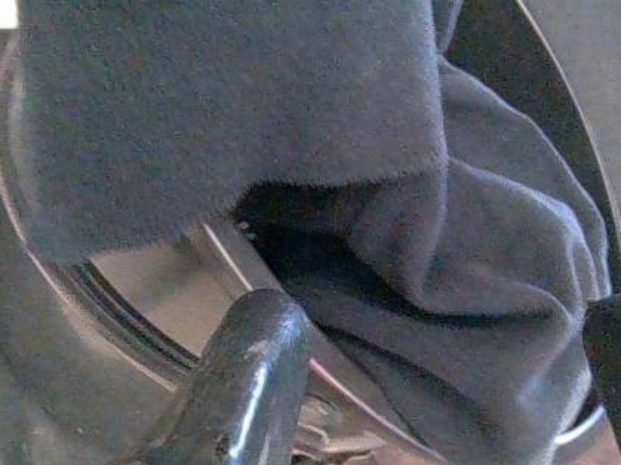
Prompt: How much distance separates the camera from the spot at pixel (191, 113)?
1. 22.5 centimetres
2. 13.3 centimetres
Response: 2

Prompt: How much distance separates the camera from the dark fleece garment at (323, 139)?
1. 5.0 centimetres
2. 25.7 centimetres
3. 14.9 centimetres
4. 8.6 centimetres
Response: 3

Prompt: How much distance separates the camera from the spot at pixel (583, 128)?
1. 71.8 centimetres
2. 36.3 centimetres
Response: 2

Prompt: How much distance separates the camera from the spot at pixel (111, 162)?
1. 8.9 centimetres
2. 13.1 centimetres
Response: 2

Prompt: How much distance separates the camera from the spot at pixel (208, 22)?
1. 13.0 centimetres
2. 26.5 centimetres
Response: 1

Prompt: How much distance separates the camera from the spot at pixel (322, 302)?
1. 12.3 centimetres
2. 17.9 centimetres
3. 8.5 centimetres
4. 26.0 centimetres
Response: 2

